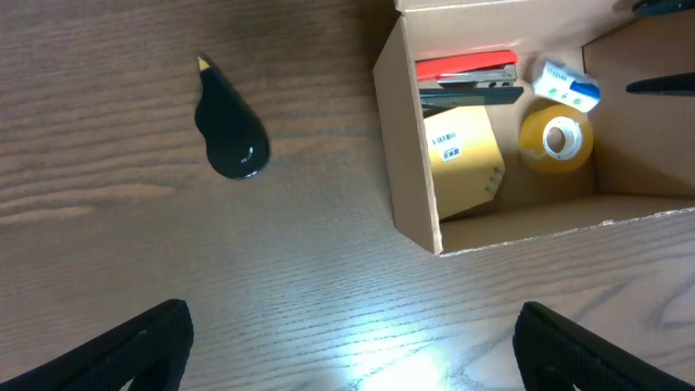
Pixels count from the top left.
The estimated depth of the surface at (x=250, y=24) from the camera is 27.5 cm.
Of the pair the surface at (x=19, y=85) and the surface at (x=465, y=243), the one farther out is the surface at (x=19, y=85).
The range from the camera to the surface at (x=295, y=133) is 28.3 cm.
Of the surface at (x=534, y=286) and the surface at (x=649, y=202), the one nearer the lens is the surface at (x=649, y=202).
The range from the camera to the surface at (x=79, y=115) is 26.5 cm.
